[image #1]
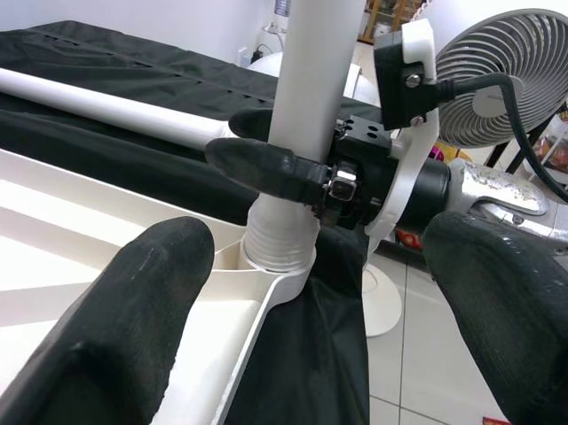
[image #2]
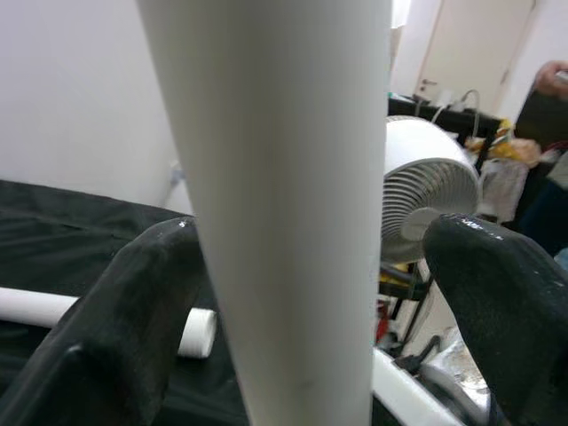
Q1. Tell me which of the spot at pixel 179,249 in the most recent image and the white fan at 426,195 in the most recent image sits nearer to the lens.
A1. The spot at pixel 179,249 in the most recent image.

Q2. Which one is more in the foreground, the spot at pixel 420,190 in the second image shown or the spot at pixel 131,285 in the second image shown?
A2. The spot at pixel 131,285 in the second image shown.

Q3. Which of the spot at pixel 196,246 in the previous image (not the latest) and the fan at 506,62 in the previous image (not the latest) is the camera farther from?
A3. The fan at 506,62 in the previous image (not the latest).

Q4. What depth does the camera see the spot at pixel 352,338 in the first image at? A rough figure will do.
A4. Approximately 0.28 m.

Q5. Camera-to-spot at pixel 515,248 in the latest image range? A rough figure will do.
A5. Approximately 0.07 m.

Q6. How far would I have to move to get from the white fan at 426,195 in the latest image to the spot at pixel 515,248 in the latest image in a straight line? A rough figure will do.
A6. Approximately 0.56 m.

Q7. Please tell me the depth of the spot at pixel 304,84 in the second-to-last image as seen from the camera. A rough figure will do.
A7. Approximately 0.18 m.

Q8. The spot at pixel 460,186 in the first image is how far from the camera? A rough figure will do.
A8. Approximately 0.20 m.

